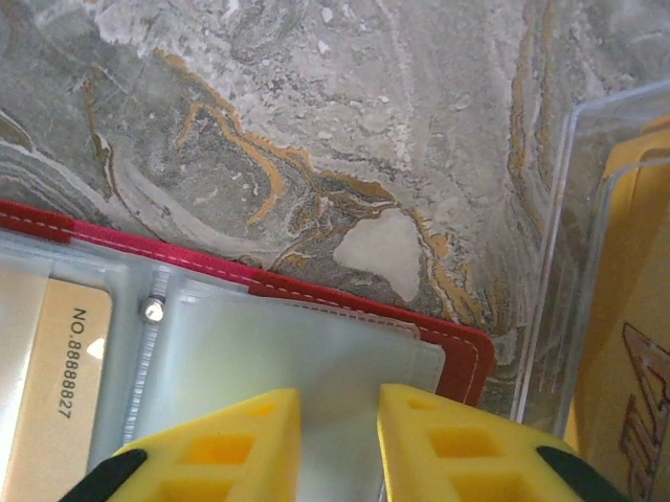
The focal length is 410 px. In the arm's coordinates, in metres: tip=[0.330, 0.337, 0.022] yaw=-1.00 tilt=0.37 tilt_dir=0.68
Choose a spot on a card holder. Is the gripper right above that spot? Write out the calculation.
Card holder: at (469, 366)
Going straight down, the gripper lands at: (341, 406)
Offset right in the image ≈ 0.030 m
Offset up in the image ≈ 0.007 m
Image right, in the arm's axes = (cos(yaw), sin(yaw)) = (cos(-1.00), sin(-1.00)) = (0.540, -0.841)
Image up, in the arm's axes = (-sin(yaw), cos(yaw)) = (0.841, 0.540)
Move = offset right × image right + offset up × image up = 0.030 × (0.540, -0.841) + 0.007 × (0.841, 0.540) = (0.022, -0.021) m
Target = tip + move = (0.330, 0.337) + (0.022, -0.021) = (0.352, 0.316) m
Length of the move = √(0.022² + (-0.021)²) = 0.030 m
Lined up (within 0.02 m)? 0.030 ≥ 0.02, so no
